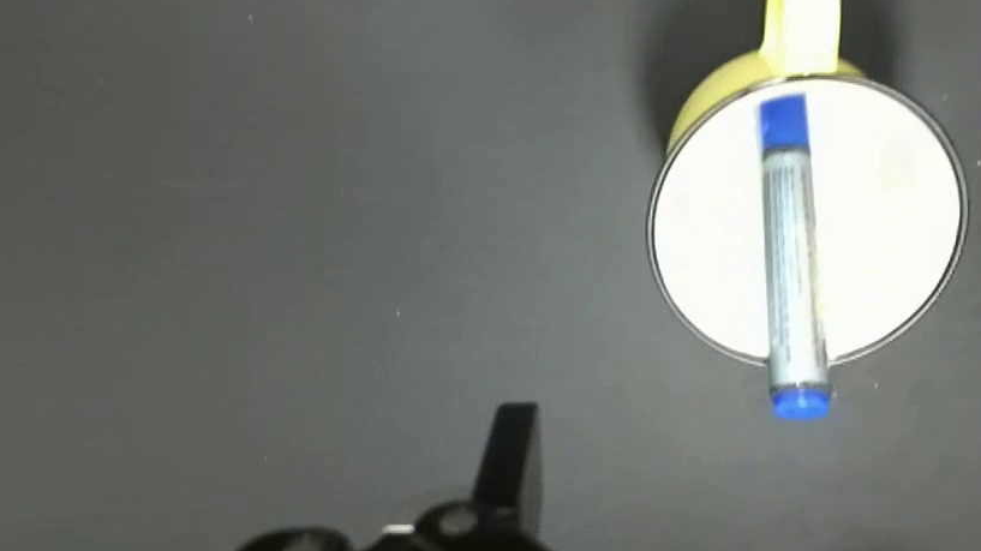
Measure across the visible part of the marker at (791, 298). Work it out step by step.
Physical size ≈ 9.8 cm
Edges: (775, 101), (802, 420)
Size in pixels = √((802 - 775)² + (420 - 101)²) = 320 px
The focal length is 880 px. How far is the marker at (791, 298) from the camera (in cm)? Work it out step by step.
Depth = focal length × physical size / size in pixels = 880 × 9.8 / 320 = 26.9 cm
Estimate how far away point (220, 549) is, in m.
0.467
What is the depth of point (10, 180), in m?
0.383
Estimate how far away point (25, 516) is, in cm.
46.8
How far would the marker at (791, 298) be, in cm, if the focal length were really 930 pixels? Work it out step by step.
Depth = focal length × physical size / size in pixels = 930 × 9.8 / 320 = 28.5 cm
